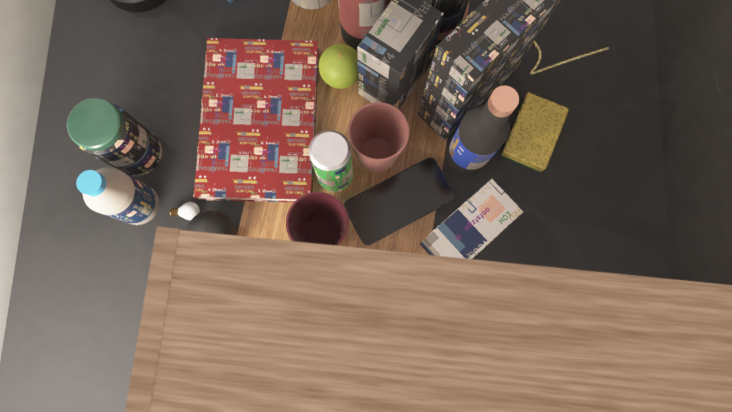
The range from the camera to the box located at 473,224 is 71.7 cm.
In this image, the depth of the bulb located at 186,210 is roughly 76.9 cm.
Between the bottle located at 118,195 and the spot at pixel 317,338, the one lying at greater depth is the bottle located at 118,195.
In camera coordinates, the can located at 332,160 has a depth of 67.1 cm.
In camera coordinates, the spot at pixel 535,50 has a depth of 84.3 cm.
